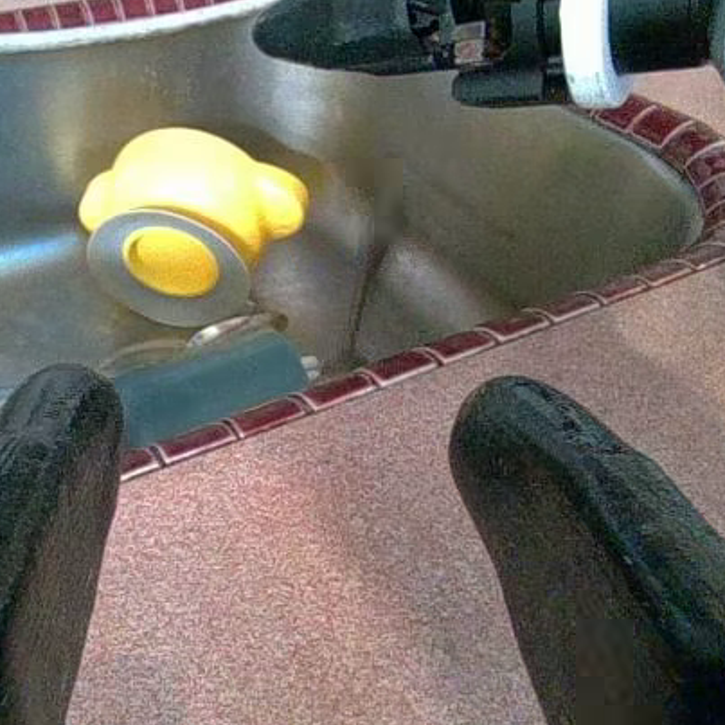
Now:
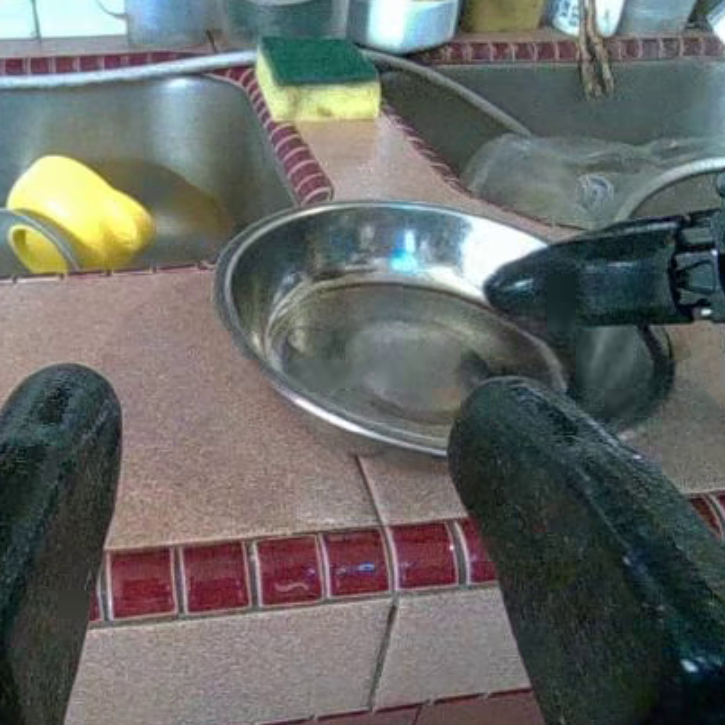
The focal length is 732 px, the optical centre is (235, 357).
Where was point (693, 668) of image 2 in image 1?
on the gripper
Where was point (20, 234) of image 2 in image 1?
[135, 242]
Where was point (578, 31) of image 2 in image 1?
out of view
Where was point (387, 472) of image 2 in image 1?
out of view
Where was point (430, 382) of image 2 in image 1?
out of view
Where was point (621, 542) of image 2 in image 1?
on the gripper
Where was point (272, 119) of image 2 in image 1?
hidden
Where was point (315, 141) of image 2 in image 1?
hidden
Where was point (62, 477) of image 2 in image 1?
on the gripper
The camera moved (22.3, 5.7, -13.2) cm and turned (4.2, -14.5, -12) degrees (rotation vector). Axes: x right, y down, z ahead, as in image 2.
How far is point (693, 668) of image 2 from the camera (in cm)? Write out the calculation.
Match in image 1: it moves with the camera, so can't triangulate
Depth by eye: about 5.7 cm
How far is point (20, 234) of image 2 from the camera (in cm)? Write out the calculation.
Match in image 1: (135, 242)
Lens distortion: small
Corrected for the turn = (135, 242) rotated by (-4.2, 14.5, 12) degrees = (340, 298)
Shift in x = 340 - 20 = 320 px
Pixels from centre = 340 - 235 = 105 px
Depth = (focal length * move right - pixels from centre * move ahead) / shift = (732 * 22.3 - 105 * (-13.2)) / 320 = (16323.6 - (-1386)) / 320 = 17709.6 / 320 = 55.3 cm
